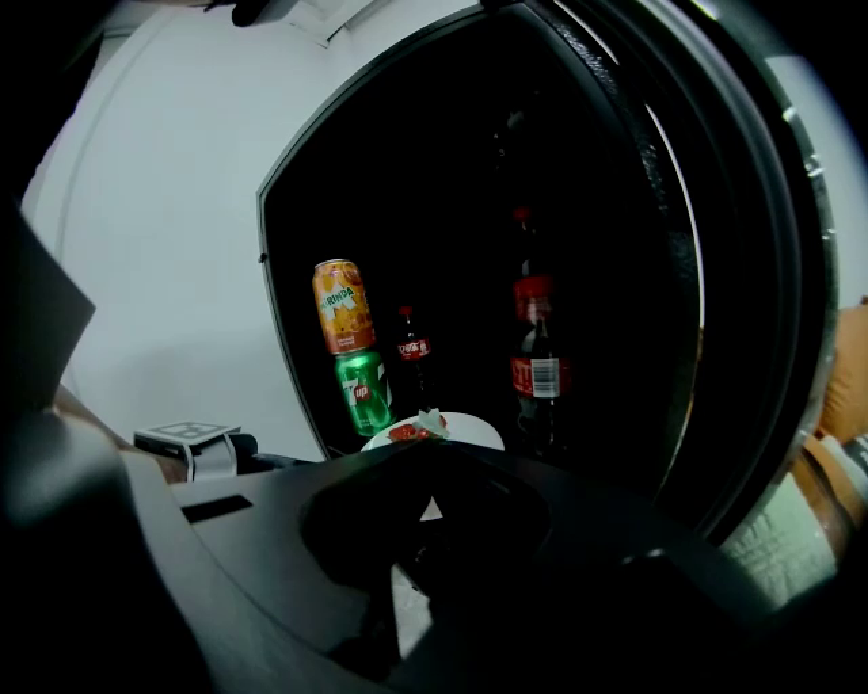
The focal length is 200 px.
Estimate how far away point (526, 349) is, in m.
0.15
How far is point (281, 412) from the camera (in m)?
0.48
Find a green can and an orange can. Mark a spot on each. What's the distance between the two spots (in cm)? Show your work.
Green can: pixel (360, 372), depth: about 23.7 cm
Orange can: pixel (339, 290), depth: about 21.7 cm
Offset across the image: about 9.6 cm
Depth offset = 23.7 - 21.7 = 2.0 cm
Total distance = sqrt(offset across the image^2 + depth offset^2) = sqrt(9.6^2 + 2.0^2) = 9.8 cm
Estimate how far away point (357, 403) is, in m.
0.24
